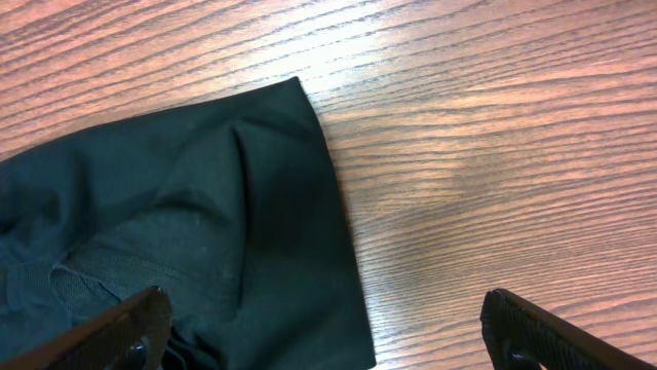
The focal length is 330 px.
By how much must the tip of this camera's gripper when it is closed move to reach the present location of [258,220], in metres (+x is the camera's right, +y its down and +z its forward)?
(-0.040, -0.013, 0.105)

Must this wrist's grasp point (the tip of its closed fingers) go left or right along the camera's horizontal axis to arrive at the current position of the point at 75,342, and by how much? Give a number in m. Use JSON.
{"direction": "left", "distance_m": 0.047}

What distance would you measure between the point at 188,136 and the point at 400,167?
141mm

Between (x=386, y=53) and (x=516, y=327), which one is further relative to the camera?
(x=386, y=53)

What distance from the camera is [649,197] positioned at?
22.3 cm

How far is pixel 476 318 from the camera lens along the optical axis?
0.246m

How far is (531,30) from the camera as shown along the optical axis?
0.667ft

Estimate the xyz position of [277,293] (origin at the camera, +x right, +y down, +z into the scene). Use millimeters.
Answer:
(-30, 68, 208)

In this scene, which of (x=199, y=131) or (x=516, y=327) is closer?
(x=516, y=327)

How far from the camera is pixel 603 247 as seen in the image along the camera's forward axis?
23.1 centimetres

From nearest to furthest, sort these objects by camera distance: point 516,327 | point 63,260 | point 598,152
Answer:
1. point 516,327
2. point 63,260
3. point 598,152

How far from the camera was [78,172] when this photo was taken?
8.57 inches

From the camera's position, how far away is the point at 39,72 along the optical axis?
0.216 metres

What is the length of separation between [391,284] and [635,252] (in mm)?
172

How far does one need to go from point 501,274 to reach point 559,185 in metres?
0.073

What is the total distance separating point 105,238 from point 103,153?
0.187ft

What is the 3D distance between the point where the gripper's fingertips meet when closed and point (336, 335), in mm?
144

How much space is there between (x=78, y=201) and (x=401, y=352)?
0.251 metres

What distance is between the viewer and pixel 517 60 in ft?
0.679

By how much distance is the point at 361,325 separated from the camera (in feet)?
0.767

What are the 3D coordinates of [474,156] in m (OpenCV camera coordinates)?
(0.099, -0.018, 0.220)

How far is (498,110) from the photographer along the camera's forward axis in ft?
0.702

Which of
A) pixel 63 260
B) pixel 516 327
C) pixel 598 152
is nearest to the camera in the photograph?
pixel 516 327

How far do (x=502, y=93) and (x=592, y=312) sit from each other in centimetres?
17.7

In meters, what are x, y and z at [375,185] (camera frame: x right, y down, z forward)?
(0.034, 0.001, 0.226)

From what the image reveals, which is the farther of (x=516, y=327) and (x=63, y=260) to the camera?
(x=63, y=260)

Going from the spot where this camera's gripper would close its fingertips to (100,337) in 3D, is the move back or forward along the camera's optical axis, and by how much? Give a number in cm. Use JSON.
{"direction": "back", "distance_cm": 2.8}
